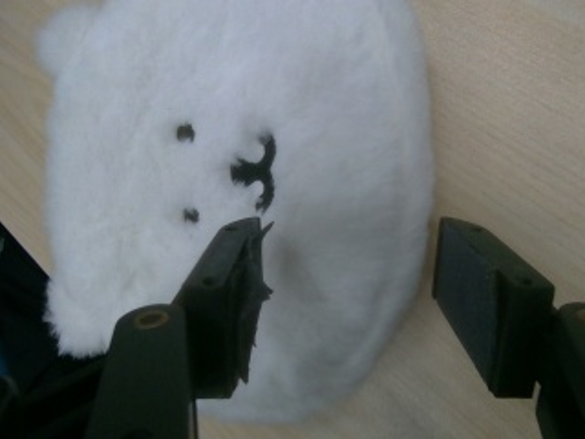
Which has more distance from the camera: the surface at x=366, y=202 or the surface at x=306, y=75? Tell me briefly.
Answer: The farther one is the surface at x=306, y=75.
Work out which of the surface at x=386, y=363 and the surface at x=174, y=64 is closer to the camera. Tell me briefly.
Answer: The surface at x=386, y=363, it seems.
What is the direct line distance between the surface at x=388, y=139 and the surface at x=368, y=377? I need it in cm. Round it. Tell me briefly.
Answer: It comes to 8 centimeters.
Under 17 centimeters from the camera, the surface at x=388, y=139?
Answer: Yes.
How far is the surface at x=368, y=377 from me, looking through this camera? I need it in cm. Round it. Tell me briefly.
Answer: 13 centimeters.
